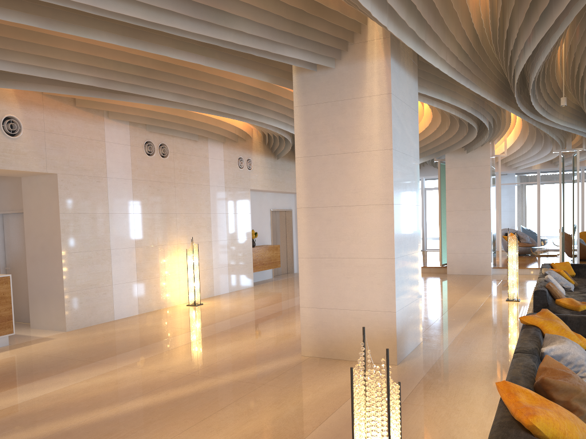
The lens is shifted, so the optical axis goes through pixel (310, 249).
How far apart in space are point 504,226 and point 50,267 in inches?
714

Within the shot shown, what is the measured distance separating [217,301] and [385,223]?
20.4 ft

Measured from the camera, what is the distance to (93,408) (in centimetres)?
479

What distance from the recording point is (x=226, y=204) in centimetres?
1245

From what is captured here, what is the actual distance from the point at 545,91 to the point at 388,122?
4430 mm

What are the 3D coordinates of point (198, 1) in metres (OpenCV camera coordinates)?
(-0.99, -2.18, 4.47)

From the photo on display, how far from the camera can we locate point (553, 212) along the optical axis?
20.7 metres

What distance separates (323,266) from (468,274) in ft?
31.7

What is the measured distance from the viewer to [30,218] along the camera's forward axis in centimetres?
859

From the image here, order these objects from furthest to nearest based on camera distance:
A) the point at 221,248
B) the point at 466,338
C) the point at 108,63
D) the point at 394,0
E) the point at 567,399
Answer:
1. the point at 221,248
2. the point at 466,338
3. the point at 108,63
4. the point at 394,0
5. the point at 567,399

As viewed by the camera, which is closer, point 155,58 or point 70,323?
point 155,58

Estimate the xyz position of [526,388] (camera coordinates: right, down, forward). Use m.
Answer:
(1.31, 0.85, 3.09)

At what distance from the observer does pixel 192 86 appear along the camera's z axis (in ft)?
23.8

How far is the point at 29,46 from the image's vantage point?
222 inches

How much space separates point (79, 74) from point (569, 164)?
18770 mm

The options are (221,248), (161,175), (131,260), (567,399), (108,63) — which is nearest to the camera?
(567,399)

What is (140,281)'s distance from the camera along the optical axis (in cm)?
987

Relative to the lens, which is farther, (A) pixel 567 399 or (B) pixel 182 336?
(B) pixel 182 336

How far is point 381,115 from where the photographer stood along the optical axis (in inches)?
228

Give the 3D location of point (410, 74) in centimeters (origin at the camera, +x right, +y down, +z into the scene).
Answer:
(127, -223, 646)

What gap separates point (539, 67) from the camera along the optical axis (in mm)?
6192

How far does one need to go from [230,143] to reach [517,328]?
26.5 feet

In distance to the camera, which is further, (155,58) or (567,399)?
(155,58)
